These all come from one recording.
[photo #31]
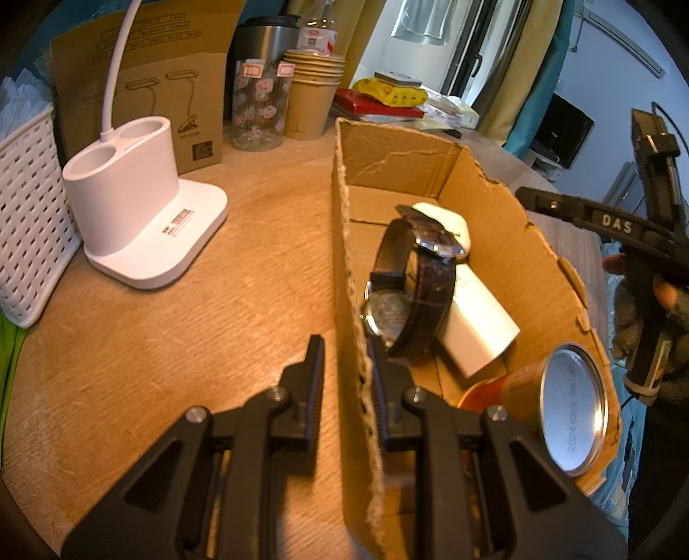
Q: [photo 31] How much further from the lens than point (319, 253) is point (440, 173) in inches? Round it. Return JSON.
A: {"value_in": 2}
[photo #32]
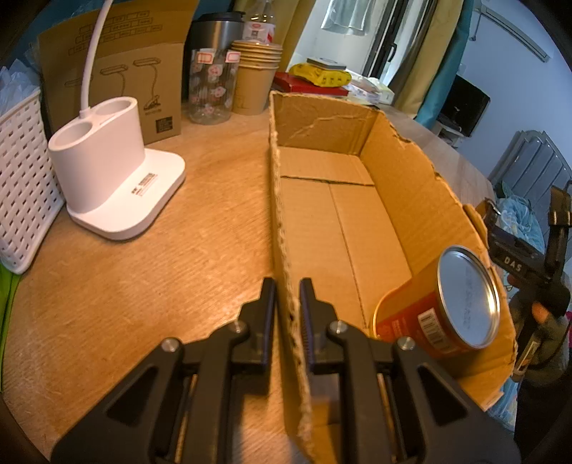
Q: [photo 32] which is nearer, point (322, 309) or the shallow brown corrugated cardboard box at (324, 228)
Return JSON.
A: {"value": "point (322, 309)"}
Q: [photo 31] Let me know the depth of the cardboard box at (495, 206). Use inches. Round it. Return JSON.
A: {"value_in": 7}
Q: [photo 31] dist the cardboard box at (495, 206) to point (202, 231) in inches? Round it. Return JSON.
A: {"value_in": 8}
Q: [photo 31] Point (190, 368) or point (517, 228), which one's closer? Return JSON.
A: {"value": "point (190, 368)"}
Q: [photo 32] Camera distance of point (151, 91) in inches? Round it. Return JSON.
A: {"value_in": 7}
